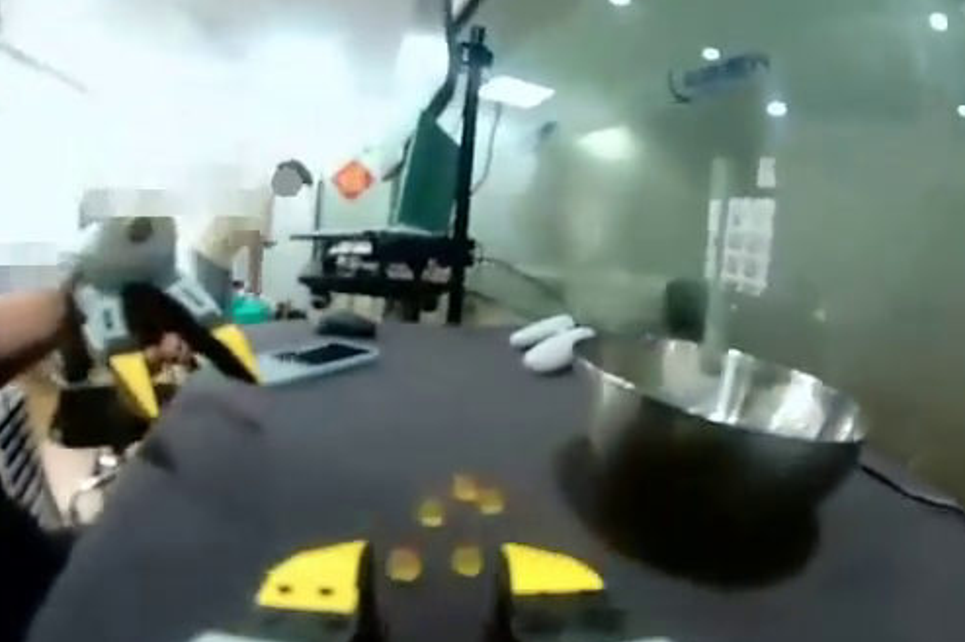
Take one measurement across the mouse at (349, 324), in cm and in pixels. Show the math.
Physical size: about 8.9 cm
Edges: (319, 321), (376, 328)
Size in the image = sqrt((376 - 319)^2 + (328 - 321)^2) = 57 px
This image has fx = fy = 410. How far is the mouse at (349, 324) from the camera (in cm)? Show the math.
Distance = focal length * physical size / size in the image = 410 * 8.9 / 57 = 64.0 cm
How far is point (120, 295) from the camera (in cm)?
23.4
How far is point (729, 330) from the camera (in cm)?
52.3
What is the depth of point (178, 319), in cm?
26.8
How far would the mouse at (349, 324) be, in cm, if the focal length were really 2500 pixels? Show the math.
Distance = focal length * physical size / size in the image = 2500 * 8.9 / 57 = 390.4 cm
